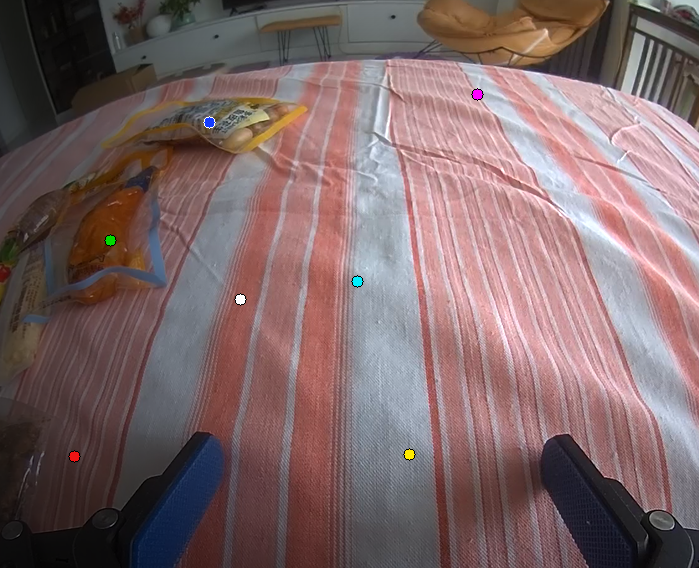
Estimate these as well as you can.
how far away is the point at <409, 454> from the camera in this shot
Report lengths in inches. 4.2in
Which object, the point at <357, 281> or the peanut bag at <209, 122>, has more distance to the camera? the peanut bag at <209, 122>
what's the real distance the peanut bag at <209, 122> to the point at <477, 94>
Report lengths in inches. 9.0in
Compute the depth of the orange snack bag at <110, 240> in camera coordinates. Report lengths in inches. 6.8in
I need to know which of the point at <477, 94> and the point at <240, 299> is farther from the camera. the point at <477, 94>
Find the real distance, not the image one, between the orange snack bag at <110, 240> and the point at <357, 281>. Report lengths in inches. 5.3in
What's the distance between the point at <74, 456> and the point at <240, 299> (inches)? 3.7in
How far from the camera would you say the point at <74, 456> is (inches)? 4.3in
